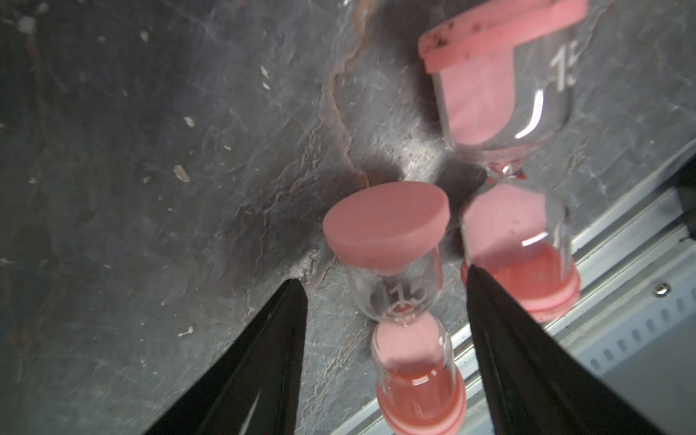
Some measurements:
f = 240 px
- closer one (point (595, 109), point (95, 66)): point (95, 66)
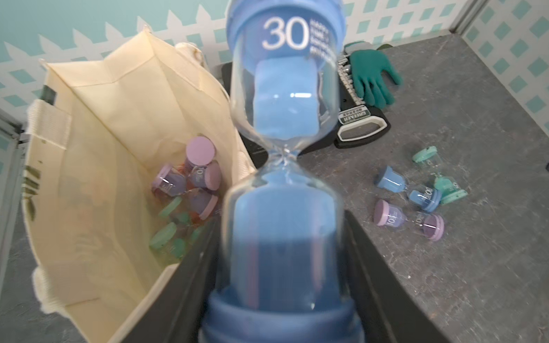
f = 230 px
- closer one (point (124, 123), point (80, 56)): point (124, 123)
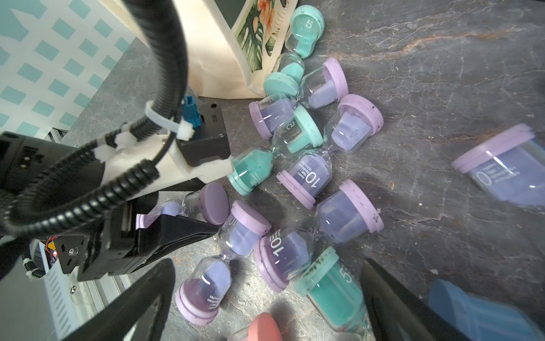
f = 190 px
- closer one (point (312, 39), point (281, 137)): point (281, 137)
